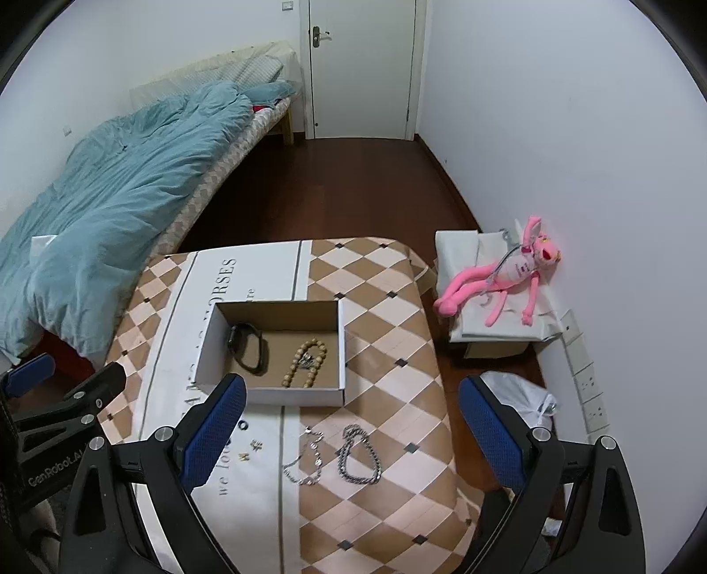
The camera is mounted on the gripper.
[INFO] depth difference (pixel <473, 268> farther than pixel <196, 383>): 52 centimetres
[INFO] estimated depth of pixel <369, 223>: 126 centimetres
[INFO] estimated 3D distance, pixel <473, 268> to pixel <220, 493>: 84 centimetres
[INFO] pixel <538, 229> camera depth: 68 centimetres
[INFO] pixel <257, 310> distance to camera: 35 centimetres
[INFO] more remote of pixel <220, 493> and pixel <211, 407>: pixel <220, 493>
[INFO] distance from pixel <538, 229> to pixel <211, 407>: 91 centimetres
